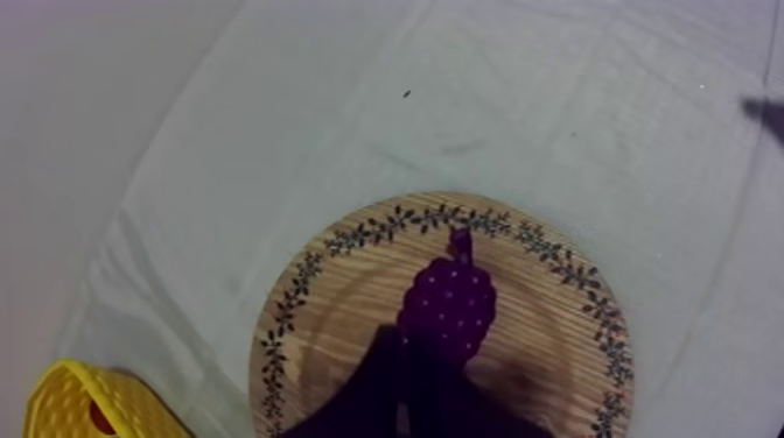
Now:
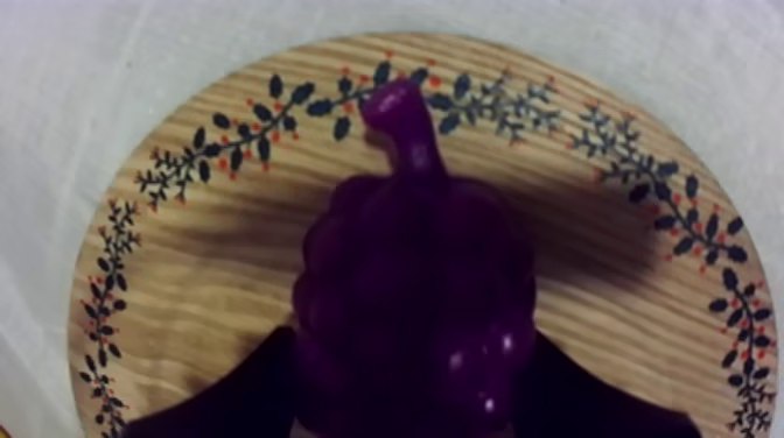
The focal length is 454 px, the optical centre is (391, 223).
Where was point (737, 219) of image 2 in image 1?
[594, 268]
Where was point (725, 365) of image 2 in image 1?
[595, 339]
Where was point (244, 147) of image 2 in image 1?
[381, 233]
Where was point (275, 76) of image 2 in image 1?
[398, 205]
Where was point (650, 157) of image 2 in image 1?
[548, 242]
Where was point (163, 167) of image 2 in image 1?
[340, 238]
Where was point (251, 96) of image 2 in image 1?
[386, 212]
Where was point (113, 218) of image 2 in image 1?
[307, 259]
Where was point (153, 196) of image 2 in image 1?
[332, 251]
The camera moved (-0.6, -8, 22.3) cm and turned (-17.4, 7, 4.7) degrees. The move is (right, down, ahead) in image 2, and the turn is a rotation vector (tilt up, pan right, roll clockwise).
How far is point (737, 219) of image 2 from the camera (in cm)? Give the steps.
Same point in image 1: (594, 268)
Lens distortion: too large to triangulate
Estimated depth ≈ 13.1 cm
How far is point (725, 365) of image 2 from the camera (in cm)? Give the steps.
Same point in image 1: (595, 339)
Lens distortion: too large to triangulate
Estimated depth ≈ 13.6 cm
